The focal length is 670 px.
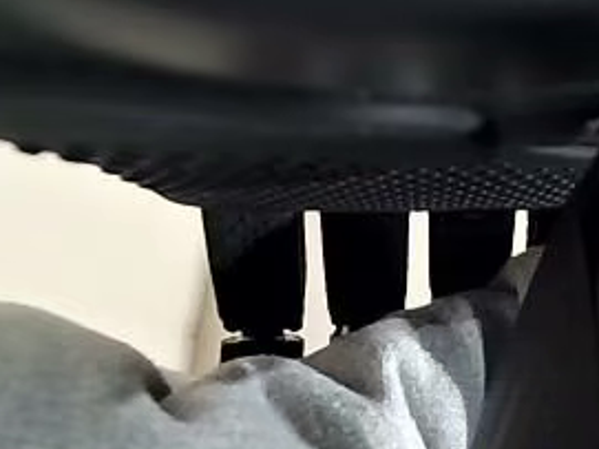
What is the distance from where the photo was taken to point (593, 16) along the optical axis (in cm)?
5.6

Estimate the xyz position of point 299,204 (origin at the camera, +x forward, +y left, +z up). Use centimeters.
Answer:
(9.8, 0.0, 0.3)

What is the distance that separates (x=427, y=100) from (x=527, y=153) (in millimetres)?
18

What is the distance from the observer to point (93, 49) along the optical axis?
6.9cm

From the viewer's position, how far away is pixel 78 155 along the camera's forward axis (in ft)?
0.287

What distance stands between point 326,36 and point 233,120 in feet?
0.048

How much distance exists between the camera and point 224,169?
0.087 metres

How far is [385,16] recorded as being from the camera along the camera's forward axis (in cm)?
6.1

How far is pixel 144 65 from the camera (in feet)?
0.226

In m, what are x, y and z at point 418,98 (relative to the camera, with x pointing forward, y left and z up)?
(0.066, -0.012, 0.012)

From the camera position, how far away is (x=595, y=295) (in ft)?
0.243

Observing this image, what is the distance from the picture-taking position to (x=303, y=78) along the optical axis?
2.64 inches

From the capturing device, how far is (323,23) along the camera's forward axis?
6.2cm

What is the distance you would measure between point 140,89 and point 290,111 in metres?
0.014

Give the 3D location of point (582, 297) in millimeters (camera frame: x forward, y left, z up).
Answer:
(76, -34, -9)
